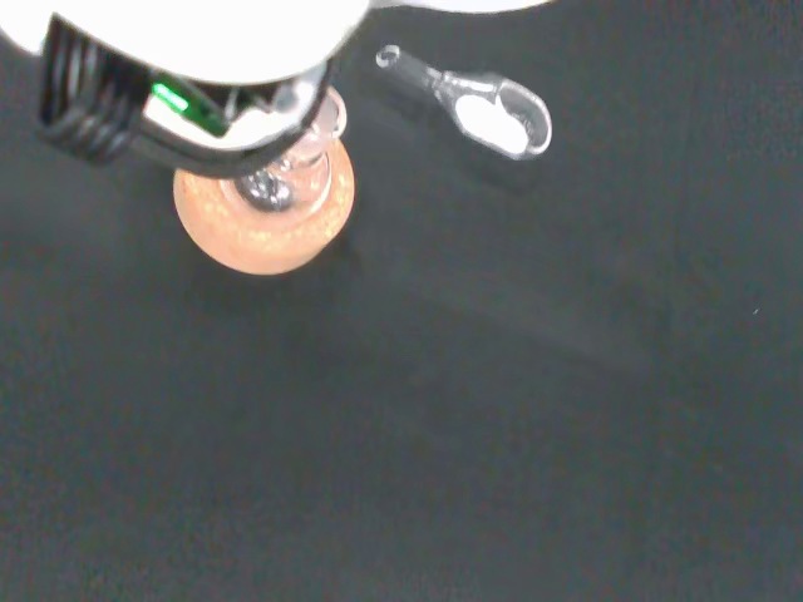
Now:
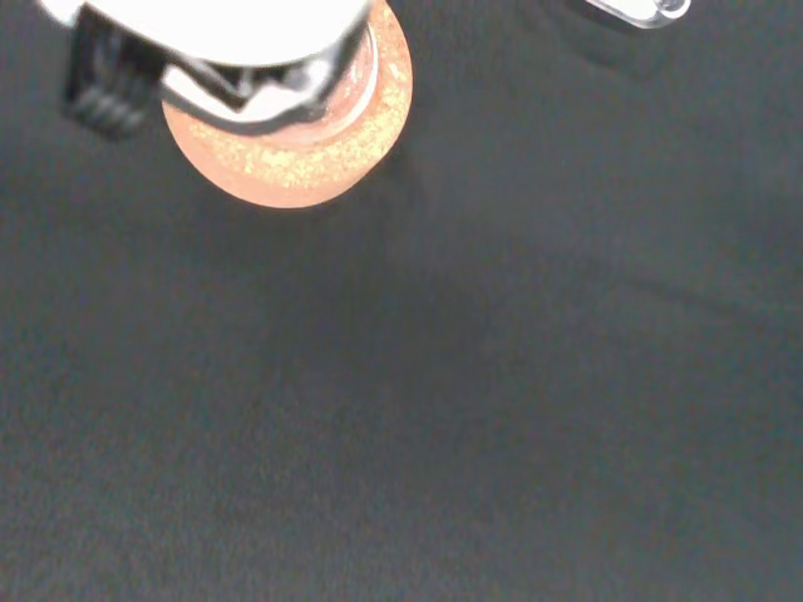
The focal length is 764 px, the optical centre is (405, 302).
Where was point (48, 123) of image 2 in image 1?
[93, 209]
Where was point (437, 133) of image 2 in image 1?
[371, 226]
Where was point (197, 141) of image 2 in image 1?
[204, 222]
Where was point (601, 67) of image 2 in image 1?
[489, 185]
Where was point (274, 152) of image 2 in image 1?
[257, 231]
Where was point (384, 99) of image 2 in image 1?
[335, 199]
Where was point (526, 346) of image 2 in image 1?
[437, 382]
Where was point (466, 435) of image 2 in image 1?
[392, 447]
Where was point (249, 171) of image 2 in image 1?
[238, 242]
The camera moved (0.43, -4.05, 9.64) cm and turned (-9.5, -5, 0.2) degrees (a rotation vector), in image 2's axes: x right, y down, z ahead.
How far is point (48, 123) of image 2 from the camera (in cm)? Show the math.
Match in image 1: (93, 209)
Lens distortion: small
Without the rotation = (93, 209) rotated by (9.5, 5, -0.2) degrees = (159, 83)
Parallax in x = 159 - 48 = 111 px
Pixels from centre = 159 - 405 = -246 px
Depth = (focal length * move right - pixels from centre * move ahead) / parallax = (764 * 0.43 - (-246) * 9.64) / 111 = (328.52 - (-2371.44)) / 111 = 2699.96 / 111 = 24.3 cm
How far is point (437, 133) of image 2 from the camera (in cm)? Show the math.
Match in image 1: (371, 226)
Lens distortion: small
Without the rotation = (371, 226) rotated by (9.5, 5, -0.2) degrees = (437, 95)
Parallax in y = 95 - 133 = -38 px
Pixels from centre = 95 - 302 = -207 px
Depth = (focal length * move down - pixels from centre * move ahead) / parallax = (764 * (-4.05) - (-207) * 9.64) / (-38) = (-3094.2 - (-1995.48)) / (-38) = -1098.72 / (-38) = 28.9 cm
